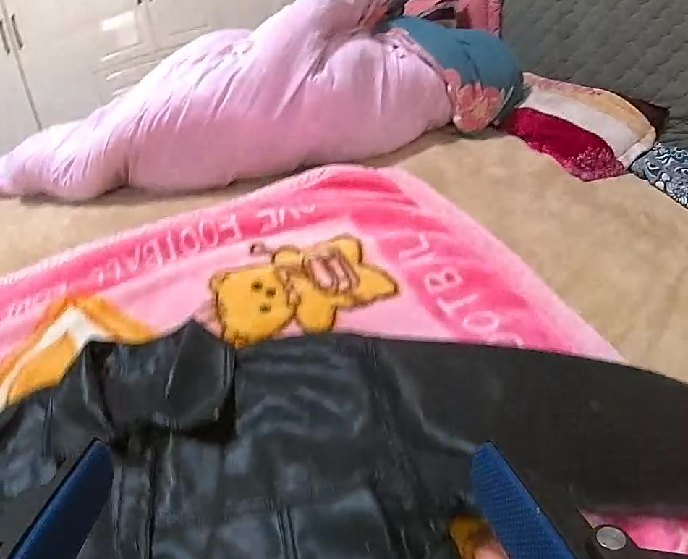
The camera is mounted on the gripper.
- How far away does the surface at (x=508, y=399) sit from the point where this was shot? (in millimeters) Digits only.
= 319
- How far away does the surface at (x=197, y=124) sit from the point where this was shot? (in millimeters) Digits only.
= 740
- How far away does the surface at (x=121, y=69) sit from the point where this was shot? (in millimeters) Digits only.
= 2143
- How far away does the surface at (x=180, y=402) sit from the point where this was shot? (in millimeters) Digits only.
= 362
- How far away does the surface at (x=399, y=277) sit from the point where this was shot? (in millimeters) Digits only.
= 515
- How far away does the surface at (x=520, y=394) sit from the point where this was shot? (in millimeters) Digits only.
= 321
